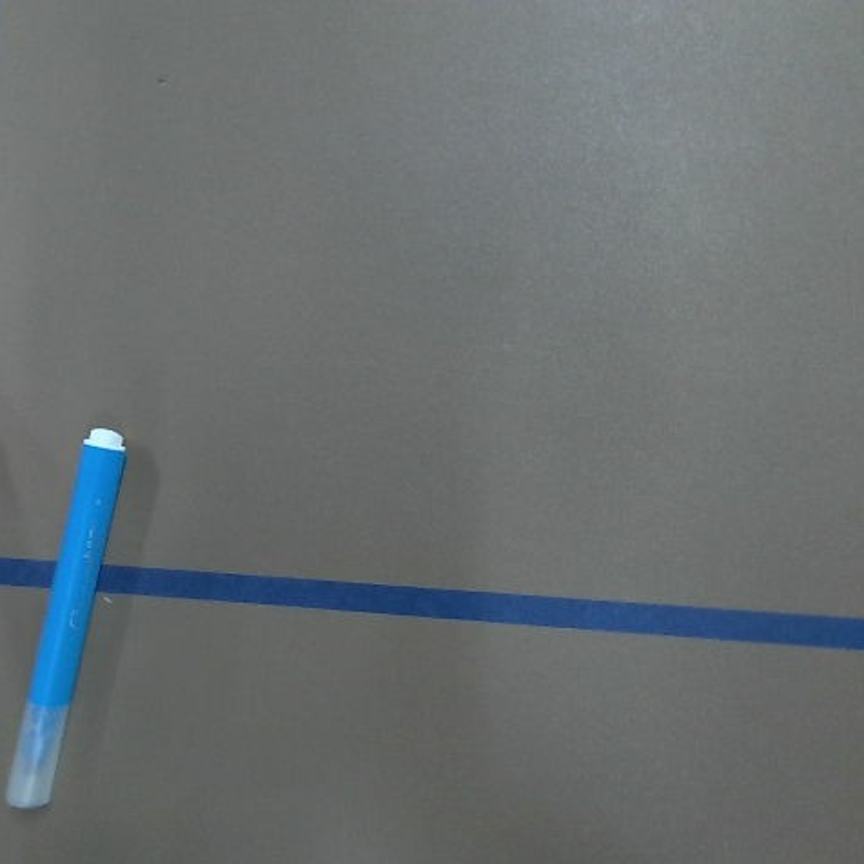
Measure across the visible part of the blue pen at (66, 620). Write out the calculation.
Physical span ≈ 13.4 cm
Opposite edges: (25, 807), (109, 431)
Span in pixels = √((109 − 25)² + (807 − 431)²) = 385 px
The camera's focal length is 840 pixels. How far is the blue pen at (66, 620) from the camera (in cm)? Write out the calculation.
Distance = focal length × physical span ÷ span in pixels = 840 × 13.4 ÷ 385 = 29.2 cm
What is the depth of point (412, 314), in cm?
29.5
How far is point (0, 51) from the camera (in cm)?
32.5
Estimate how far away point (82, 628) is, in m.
0.296
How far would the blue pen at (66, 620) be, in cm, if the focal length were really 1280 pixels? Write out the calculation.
Distance = focal length × physical span ÷ span in pixels = 1280 × 13.4 ÷ 385 = 44.6 cm
